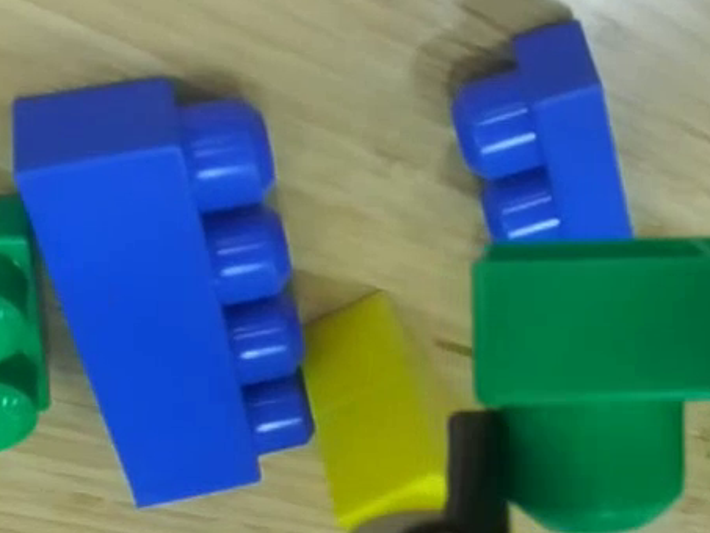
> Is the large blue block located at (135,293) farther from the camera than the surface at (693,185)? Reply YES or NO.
NO
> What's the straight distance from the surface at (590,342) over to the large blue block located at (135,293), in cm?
About 18.3cm
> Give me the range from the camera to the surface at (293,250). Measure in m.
About 0.341m
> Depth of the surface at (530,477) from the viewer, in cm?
About 14.4cm
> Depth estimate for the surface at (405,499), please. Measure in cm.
About 30.3cm
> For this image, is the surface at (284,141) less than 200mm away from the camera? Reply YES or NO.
NO
